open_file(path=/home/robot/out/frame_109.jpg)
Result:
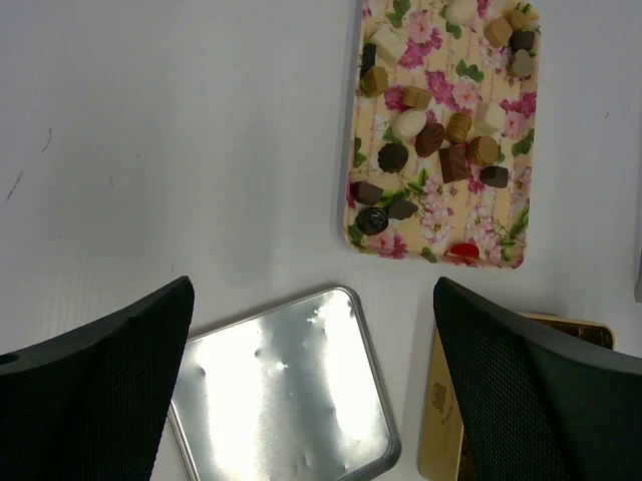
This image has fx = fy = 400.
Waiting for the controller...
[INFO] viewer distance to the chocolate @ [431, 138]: 38.4 centimeters
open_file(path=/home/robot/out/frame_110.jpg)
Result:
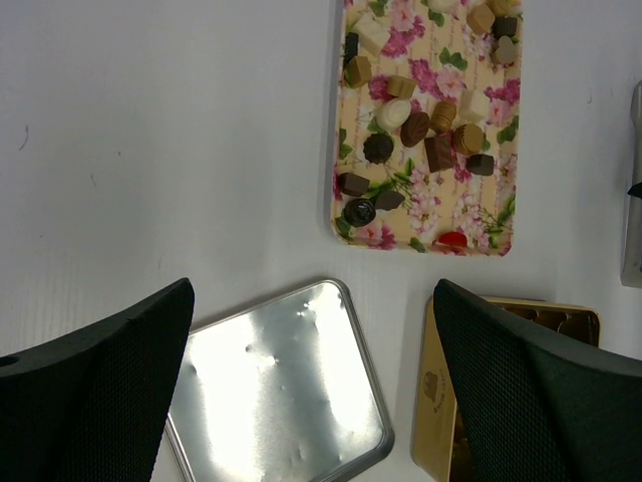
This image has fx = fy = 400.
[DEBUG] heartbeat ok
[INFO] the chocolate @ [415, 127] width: 2.5 centimeters
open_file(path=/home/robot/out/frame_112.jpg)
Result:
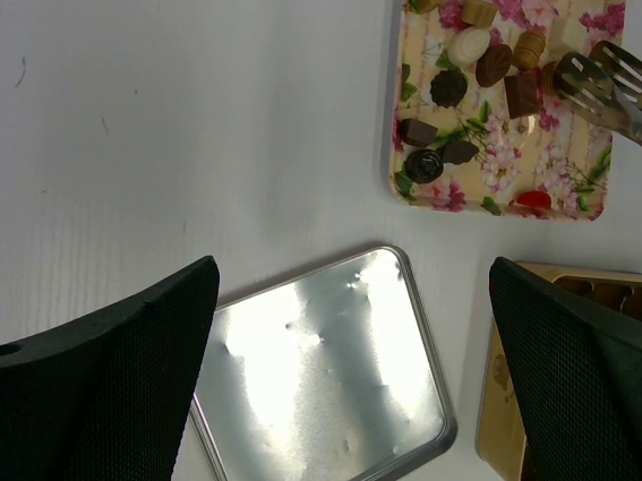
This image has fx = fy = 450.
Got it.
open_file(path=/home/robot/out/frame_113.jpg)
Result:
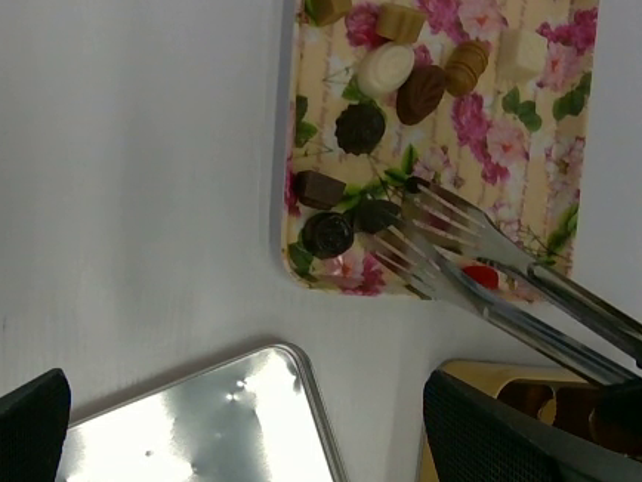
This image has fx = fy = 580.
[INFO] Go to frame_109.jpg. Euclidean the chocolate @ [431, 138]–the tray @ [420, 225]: 8.6 centimeters
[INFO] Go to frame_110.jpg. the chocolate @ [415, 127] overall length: 3.6 centimeters
